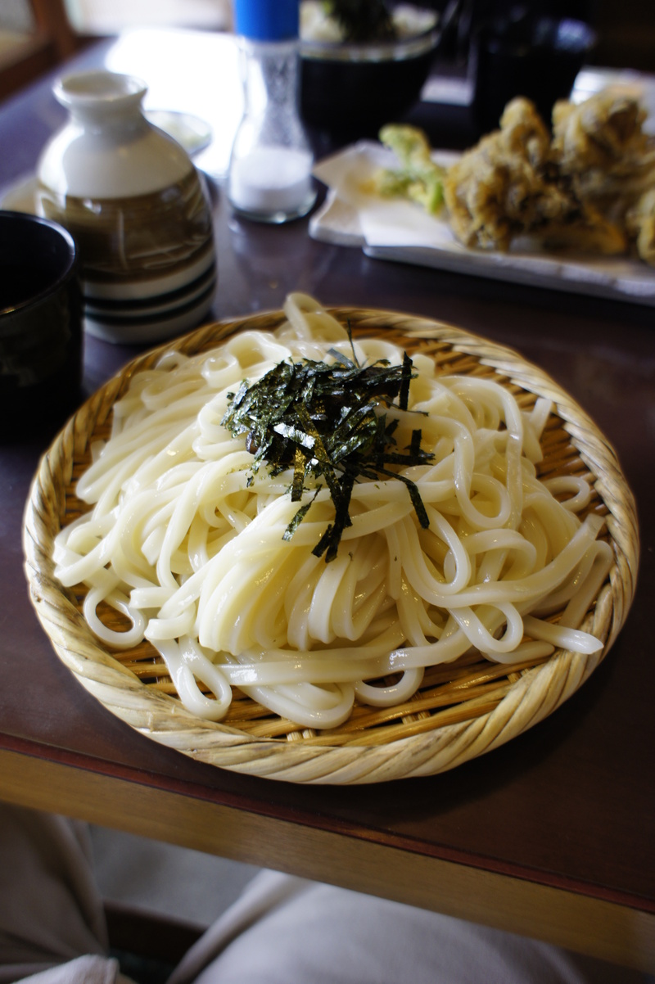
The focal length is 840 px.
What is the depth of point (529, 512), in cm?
33.3
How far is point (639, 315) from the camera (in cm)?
48.4
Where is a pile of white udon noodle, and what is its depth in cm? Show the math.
Position in the image: (381, 566)
Opposite edges: (67, 526), (610, 558)
Span in pixels = √((610 − 67)² + (558 − 526)²) = 544 px
True span ≈ 20.4 cm
Depth = focal length × true span ÷ span in pixels = 840 × 20.4 ÷ 544 = 31.5 cm
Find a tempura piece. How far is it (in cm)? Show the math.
Position in the image: (522, 191)
Opposite edges: (463, 155), (622, 251)
Span in pixels = √((622 − 463)² + (251 − 155)²) = 186 px
True span ≈ 10.6 cm
Depth = focal length × true span ÷ span in pixels = 840 × 10.6 ÷ 186 = 47.9 cm
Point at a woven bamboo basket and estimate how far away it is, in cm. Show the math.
Position in the image: (368, 736)
Opposite edges: (43, 628), (634, 569)
Span in pixels = √((634 − 43)² + (628 − 569)²) = 594 px
True span ≈ 20.3 cm
Depth = focal length × true span ÷ span in pixels = 840 × 20.3 ÷ 594 = 28.7 cm
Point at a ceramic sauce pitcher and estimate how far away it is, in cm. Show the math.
Position in the image: (128, 212)
Opposite edges: (86, 72), (169, 336)
Span in pixels = √((169 − 86)² + (336 − 72)²) = 277 px
True span ≈ 13.1 cm
Depth = focal length × true span ÷ span in pixels = 840 × 13.1 ÷ 277 = 39.7 cm
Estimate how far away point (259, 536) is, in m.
0.300
